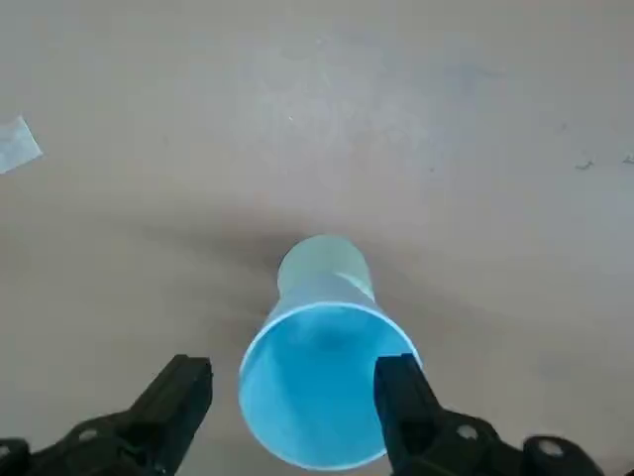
What's the depth of pixel (x=64, y=409) in this frame?
A) 0.576 meters
B) 0.336 meters
C) 0.987 meters
D) 1.689 meters
B
Tell me how far it is between pixel (x=272, y=61) and pixel (x=64, y=409).
A) 0.178 meters
B) 0.345 meters
B
What's the 3D distance pixel (x=493, y=93) to pixel (x=281, y=88)?
A) 0.165 meters
B) 0.110 meters
C) 0.373 meters
D) 0.248 meters
A
